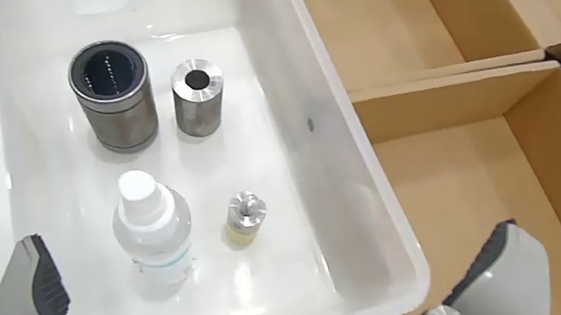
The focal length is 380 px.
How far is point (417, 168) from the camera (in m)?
0.325
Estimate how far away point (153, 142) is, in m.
0.315
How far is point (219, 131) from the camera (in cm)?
32.4
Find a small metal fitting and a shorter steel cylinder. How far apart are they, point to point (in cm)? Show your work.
Small metal fitting: pixel (244, 218), depth ≈ 25.2 cm
Shorter steel cylinder: pixel (196, 99), depth ≈ 27.4 cm
Gap across the image ≈ 9.3 cm
Depth gap = 27.4 − 25.2 = 2.2 cm
Total distance = √(gap across the image² + depth gap²) = √(9.3² + 2.2²) = 9.6 cm
